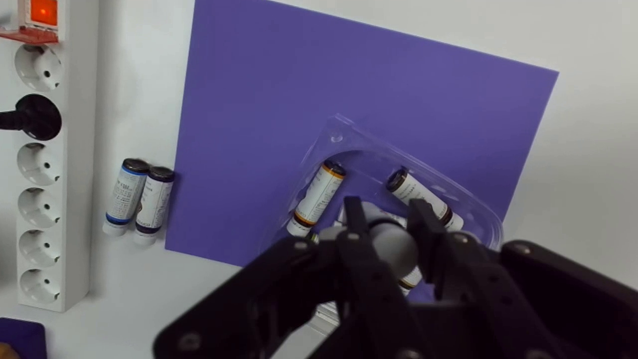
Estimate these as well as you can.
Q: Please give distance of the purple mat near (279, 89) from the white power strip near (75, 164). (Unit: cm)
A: approximately 20.0 centimetres
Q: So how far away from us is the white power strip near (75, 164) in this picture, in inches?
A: approximately 13.2 inches
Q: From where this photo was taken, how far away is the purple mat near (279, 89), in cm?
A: approximately 33.5 centimetres
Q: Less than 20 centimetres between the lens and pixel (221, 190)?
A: no
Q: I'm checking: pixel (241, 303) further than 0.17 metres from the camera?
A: no
